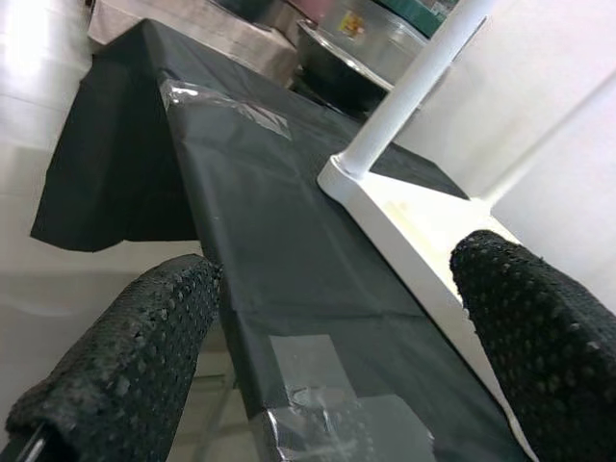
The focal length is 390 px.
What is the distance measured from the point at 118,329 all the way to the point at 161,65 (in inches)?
20.28

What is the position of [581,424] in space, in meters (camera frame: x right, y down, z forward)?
(0.042, 0.031, 0.062)

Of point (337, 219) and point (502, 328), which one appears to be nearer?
point (502, 328)

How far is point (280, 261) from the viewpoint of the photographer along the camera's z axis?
343 mm

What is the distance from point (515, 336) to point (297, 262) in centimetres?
28.6

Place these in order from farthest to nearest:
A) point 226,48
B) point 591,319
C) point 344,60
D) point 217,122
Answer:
point 226,48 > point 344,60 > point 217,122 > point 591,319

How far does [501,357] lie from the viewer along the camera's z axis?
3.16 inches

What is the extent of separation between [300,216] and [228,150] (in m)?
0.111

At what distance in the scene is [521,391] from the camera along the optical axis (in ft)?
0.243

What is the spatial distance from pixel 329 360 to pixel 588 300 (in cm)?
23.3

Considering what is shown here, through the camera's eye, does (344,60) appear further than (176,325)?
Yes

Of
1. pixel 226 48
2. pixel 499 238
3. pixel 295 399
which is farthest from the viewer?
pixel 226 48

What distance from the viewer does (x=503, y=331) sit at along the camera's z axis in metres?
0.080

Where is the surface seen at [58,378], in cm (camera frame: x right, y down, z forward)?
(-3.6, 2.1, 5.5)

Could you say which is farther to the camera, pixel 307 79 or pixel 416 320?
pixel 307 79

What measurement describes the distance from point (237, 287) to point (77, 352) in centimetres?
22.9

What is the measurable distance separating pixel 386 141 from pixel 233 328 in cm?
32.3

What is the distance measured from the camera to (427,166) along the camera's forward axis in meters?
1.056

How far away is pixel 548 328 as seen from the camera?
68 mm

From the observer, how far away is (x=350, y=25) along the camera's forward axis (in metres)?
0.986

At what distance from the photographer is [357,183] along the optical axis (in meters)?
0.489

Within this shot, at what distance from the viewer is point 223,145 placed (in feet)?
1.451

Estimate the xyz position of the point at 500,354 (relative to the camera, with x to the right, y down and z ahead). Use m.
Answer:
(0.039, 0.026, 0.081)
